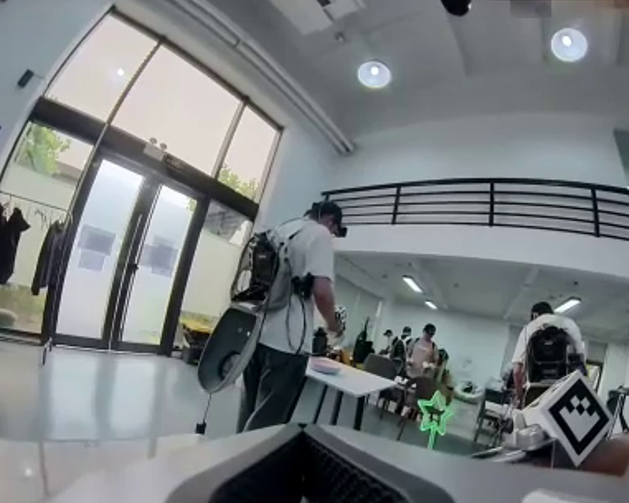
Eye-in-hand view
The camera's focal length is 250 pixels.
Work out how far pixel (375, 246) is from the camera's viewpoint. [centimeters] Reply in plain English.
Answer: 393 centimetres, roughly.
What's the distance to pixel (75, 340) from the camera position? [centimeters] Reply in plain English.
Answer: I'd say 202 centimetres.
Between pixel (182, 282) and pixel (301, 266), what's the distance? [centimeters] Reply in plain English.
Answer: Approximately 262 centimetres.
Camera distance of pixel (329, 380)? [centimeters] Reply in plain English.
Answer: Somewhere near 132 centimetres.
what depth is pixel (182, 282) at
[centimeters] Reply in plain English.
Answer: Somewhere near 315 centimetres.
